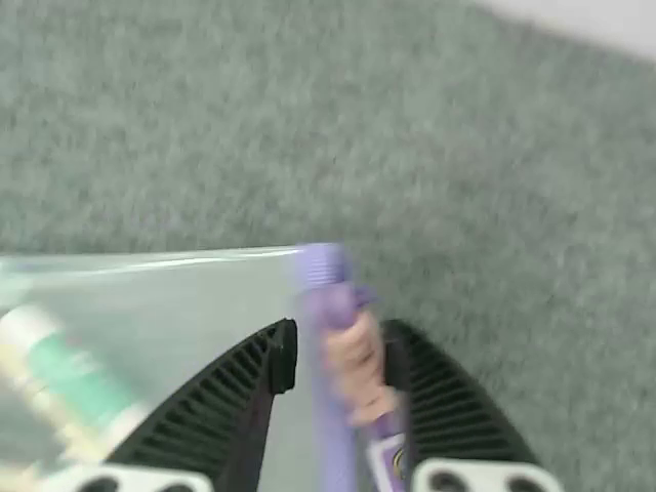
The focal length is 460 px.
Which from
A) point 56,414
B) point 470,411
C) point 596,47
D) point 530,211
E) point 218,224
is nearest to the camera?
point 470,411

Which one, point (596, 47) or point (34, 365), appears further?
point (596, 47)

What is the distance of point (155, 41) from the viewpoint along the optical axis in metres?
0.287

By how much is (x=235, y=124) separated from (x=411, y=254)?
0.436 ft

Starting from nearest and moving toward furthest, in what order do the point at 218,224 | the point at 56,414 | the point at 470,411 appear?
the point at 470,411
the point at 56,414
the point at 218,224

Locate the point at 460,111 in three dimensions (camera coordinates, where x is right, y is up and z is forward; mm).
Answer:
(83, 92, 314)

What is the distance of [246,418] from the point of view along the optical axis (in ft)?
0.297

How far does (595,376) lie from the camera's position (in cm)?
27.9

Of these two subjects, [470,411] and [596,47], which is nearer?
[470,411]

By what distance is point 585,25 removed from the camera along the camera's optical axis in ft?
1.128

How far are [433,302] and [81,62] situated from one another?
0.252 metres

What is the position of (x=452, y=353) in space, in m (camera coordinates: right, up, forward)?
(0.066, -0.062, 0.268)

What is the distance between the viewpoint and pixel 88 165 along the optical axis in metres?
0.258

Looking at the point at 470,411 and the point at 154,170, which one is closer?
the point at 470,411

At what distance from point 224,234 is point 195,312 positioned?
0.046 m

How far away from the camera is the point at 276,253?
0.866 feet

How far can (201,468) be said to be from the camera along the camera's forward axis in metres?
0.078

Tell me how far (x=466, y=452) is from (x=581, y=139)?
0.307 m

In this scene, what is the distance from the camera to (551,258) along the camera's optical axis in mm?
295

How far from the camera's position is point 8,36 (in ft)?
0.887

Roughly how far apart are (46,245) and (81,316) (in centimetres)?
4.3

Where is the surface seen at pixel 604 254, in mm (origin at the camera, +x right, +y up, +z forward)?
(174, -5, 303)

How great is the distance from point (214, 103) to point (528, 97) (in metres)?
0.215
